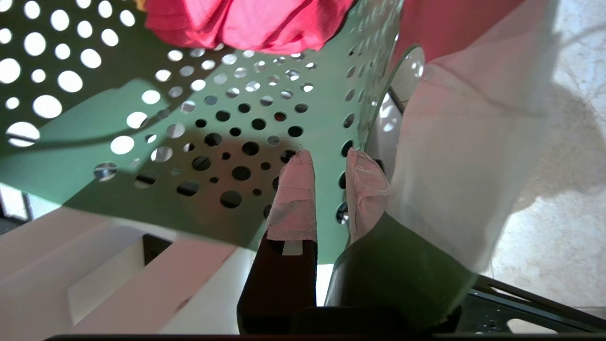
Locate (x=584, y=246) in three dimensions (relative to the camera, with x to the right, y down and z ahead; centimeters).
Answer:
(57.6, 15.5, 61.9)

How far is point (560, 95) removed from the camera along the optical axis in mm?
545

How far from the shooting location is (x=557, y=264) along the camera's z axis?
64.7cm

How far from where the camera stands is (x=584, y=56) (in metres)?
0.527

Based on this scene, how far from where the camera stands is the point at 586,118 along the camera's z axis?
21.48 inches

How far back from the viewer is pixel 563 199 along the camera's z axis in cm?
60.0

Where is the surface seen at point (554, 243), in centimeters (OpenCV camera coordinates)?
(52.7, 15.3, 63.3)

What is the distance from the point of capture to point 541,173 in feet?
1.952

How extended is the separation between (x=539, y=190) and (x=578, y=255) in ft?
0.564

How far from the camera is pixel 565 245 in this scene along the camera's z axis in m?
0.629

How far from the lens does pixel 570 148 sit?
56.7 cm

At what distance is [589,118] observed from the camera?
0.544 m

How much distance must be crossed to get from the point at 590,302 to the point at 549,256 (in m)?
0.138

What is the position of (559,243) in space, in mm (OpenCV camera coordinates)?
(535, 151, 630)

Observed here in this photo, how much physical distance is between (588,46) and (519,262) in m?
0.441
